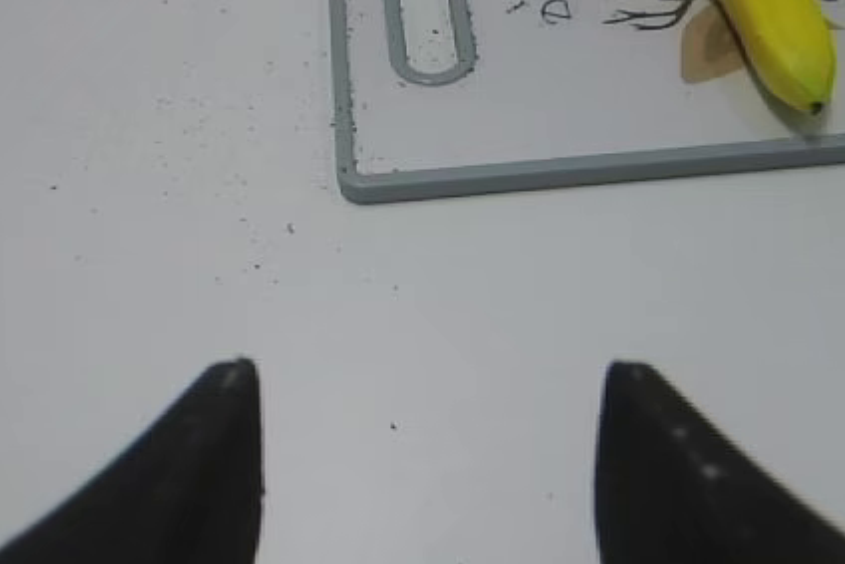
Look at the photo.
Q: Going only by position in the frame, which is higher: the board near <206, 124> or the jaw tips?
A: the board near <206, 124>
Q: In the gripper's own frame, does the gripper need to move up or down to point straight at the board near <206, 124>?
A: down
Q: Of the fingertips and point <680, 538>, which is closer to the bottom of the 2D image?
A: point <680, 538>
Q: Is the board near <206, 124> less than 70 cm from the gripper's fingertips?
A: yes
